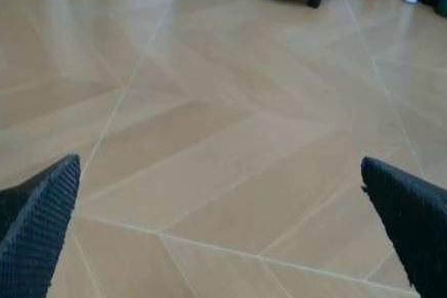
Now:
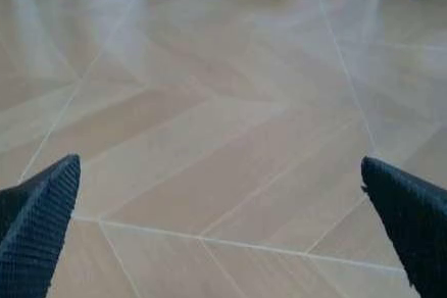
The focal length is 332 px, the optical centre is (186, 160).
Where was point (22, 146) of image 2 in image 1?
[72, 149]
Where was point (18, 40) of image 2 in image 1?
[57, 39]
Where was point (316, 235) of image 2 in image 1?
[372, 261]
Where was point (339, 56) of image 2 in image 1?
[378, 77]
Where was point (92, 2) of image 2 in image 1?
[127, 4]
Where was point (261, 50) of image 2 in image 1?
[300, 65]
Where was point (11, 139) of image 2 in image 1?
[60, 141]
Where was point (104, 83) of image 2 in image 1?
[147, 89]
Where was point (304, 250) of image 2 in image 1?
[361, 276]
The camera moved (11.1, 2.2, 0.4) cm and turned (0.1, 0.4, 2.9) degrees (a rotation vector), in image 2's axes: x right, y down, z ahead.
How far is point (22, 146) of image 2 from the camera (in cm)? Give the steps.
In image 1: (72, 149)
Lens distortion: small
With the camera's turn undone = (72, 149) rotated by (-0.1, -0.4, -2.9) degrees = (69, 155)
Parallax in x = 69 − 22 = 47 px
Pixels from centre = 69 − 186 = -117 px
Depth = (focal length × move right − pixels from centre × move ahead) ÷ parallax = (332 × 11.1 − (-117) × 0.4) ÷ 47 = (3685.2 − (-46.8)) ÷ 47 = 3732 ÷ 47 = 79.4 cm
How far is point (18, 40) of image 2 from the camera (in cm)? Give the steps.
In image 1: (57, 39)
Lens distortion: small, but non-square pixels can throw off triangulation
Estimated depth ≈ 115.5 cm
